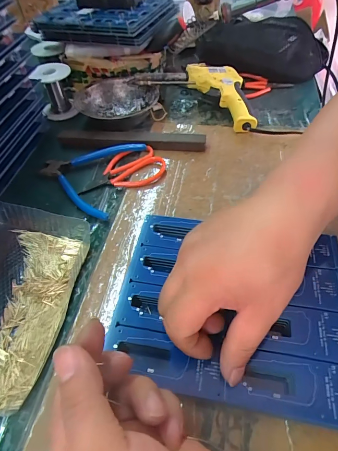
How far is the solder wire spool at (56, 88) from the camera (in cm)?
48.5
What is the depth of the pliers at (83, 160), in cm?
39.3
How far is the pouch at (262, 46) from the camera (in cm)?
55.0
